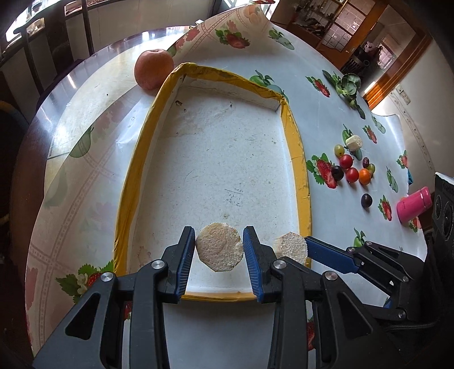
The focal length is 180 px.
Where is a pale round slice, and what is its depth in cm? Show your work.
Location: (218, 242)
Edges: (198, 254), (241, 240)
Size in the image = √((241 − 198)² + (254 − 240)²) = 45 px
Actual size ≈ 3.2 cm
Depth = focal length × actual size ÷ size in the image = 180 × 3.2 ÷ 45 = 12.8 cm
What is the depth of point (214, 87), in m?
0.259
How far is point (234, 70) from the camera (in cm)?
29.9
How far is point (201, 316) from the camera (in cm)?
14.4
